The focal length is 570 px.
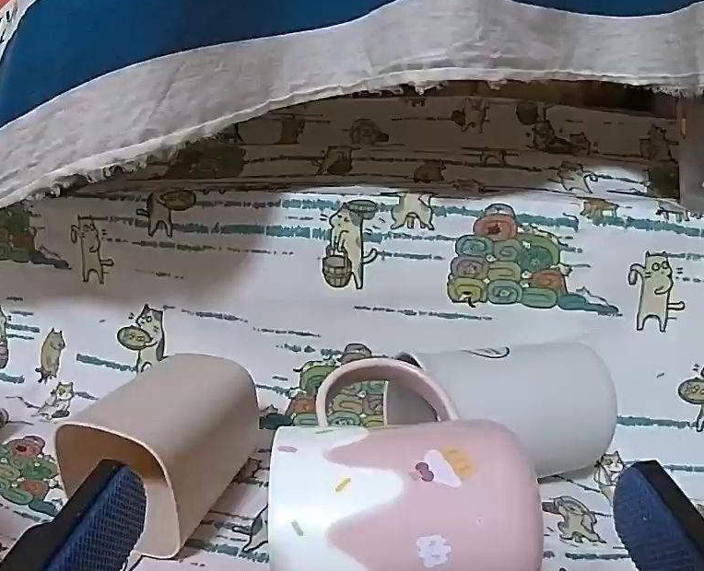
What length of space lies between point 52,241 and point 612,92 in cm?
48.9

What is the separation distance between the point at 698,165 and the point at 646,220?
58 mm

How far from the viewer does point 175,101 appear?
0.268 m

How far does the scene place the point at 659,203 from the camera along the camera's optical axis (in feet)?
1.078

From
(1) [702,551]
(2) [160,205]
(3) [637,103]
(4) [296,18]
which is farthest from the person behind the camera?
(3) [637,103]

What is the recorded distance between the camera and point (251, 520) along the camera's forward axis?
0.878 ft

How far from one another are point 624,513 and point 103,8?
0.986 ft

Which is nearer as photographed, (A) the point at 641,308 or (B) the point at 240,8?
(B) the point at 240,8

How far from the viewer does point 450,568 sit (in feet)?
0.536

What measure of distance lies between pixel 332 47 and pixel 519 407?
219 millimetres

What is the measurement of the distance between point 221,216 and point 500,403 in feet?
0.701

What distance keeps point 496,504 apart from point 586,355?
14.8 centimetres

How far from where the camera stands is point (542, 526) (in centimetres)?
17.1

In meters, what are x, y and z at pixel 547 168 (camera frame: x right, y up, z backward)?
(0.148, 0.089, -0.406)

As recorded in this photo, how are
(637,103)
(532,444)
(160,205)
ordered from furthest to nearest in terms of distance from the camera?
(637,103) > (160,205) > (532,444)

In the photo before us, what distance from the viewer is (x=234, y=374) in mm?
301

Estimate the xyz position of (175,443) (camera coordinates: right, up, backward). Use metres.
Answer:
(-0.078, -0.068, -0.232)

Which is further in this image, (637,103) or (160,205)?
(637,103)

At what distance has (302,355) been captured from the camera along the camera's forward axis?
37.2 cm

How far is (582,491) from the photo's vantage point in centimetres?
29.6

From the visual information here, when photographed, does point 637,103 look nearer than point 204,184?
No

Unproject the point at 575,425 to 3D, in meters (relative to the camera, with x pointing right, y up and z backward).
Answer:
(0.114, -0.072, -0.268)

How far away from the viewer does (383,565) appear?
0.535ft
